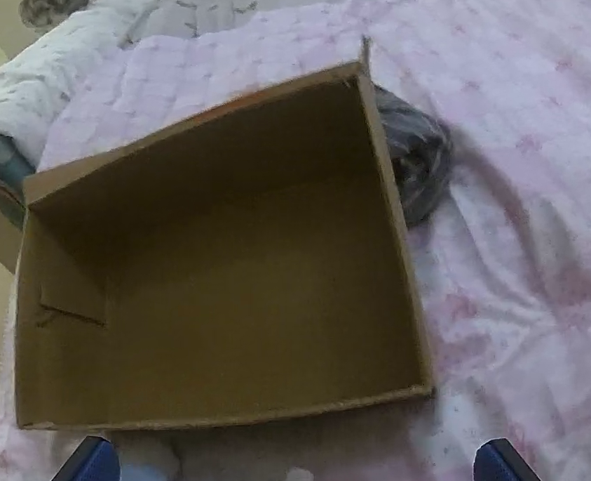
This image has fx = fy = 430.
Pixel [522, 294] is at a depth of 28.0 cm.
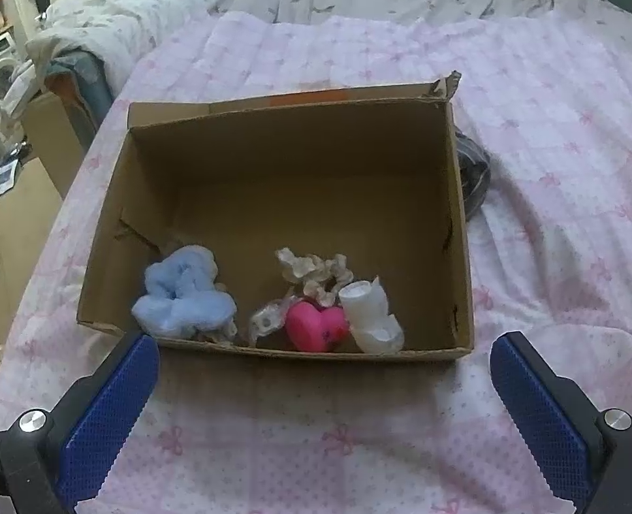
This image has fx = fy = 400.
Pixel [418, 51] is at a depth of 68.6 cm.
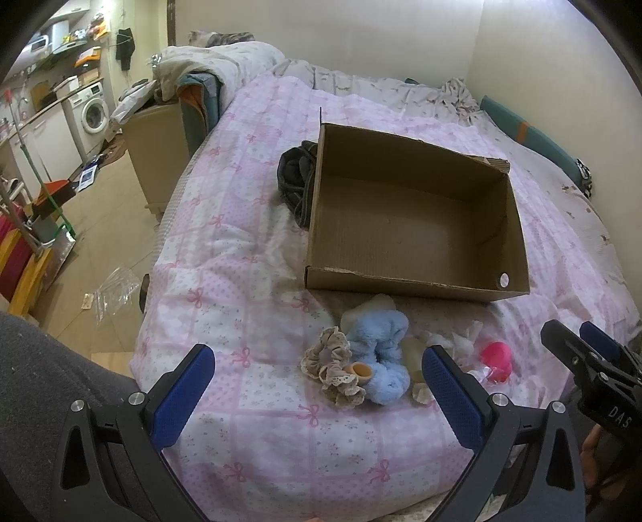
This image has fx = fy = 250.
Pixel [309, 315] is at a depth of 26.7 cm.
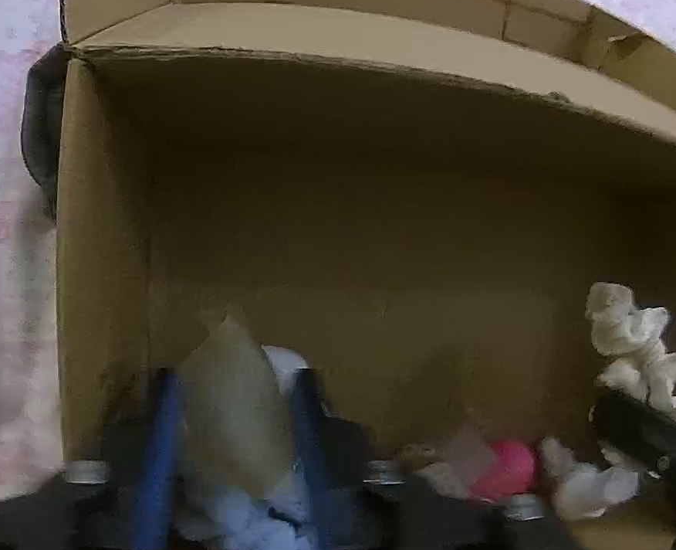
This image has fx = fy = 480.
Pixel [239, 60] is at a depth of 9.6 cm.
